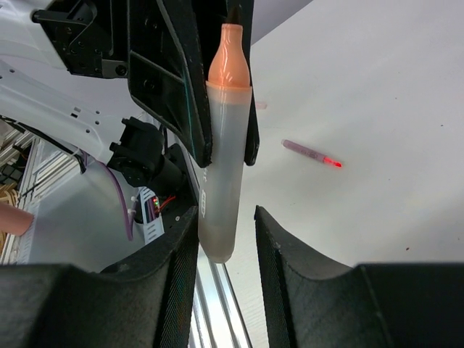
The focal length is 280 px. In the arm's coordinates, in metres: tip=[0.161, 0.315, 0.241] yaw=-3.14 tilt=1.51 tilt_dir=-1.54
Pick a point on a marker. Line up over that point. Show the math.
Marker: pixel (291, 145)
Where the gripper would land: (326, 302)
Error right in the image ≈ -0.008 m
Error up in the image ≈ 0.231 m
Image right, in the arm's axes = (cos(yaw), sin(yaw)) = (cos(-3.14), sin(-3.14)) = (-1.000, -0.002)
Image up, in the arm's axes = (-sin(yaw), cos(yaw)) = (0.002, -1.000)
Move = error right * image right + error up * image up = -0.008 * (-1.000, -0.002) + 0.231 * (0.002, -1.000) = (0.008, -0.231) m
Goal = tip + move = (0.161, 0.315) + (0.008, -0.231) = (0.169, 0.084) m
Distance to move = sqrt(0.008^2 + (-0.231)^2) = 0.231 m
Already lined up (within 0.02 m)? 0.231 >= 0.02, so no
